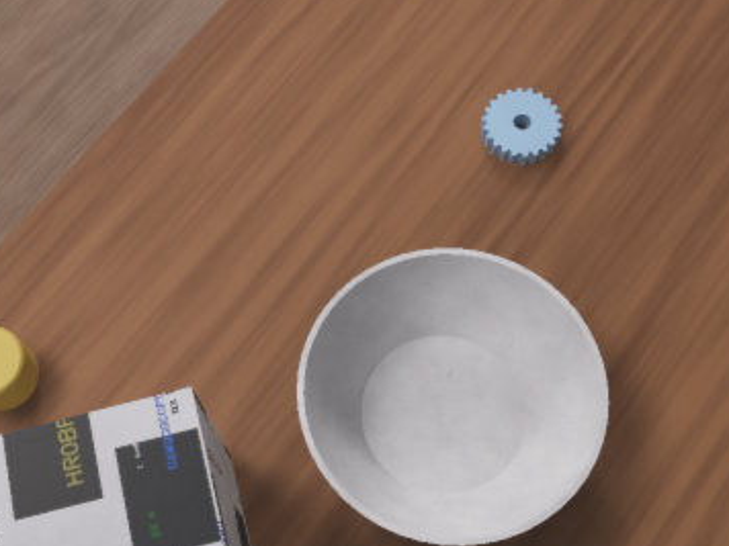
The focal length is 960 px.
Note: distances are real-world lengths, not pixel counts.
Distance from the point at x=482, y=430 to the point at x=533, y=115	15.2 centimeters
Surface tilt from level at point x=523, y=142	1 degree
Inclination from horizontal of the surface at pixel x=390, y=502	57 degrees
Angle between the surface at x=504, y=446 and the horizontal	1 degree
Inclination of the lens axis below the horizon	67 degrees
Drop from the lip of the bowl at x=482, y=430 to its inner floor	3.7 centimeters
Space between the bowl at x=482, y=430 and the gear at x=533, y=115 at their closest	7.2 centimeters
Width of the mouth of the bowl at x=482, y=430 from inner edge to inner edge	11.5 centimeters
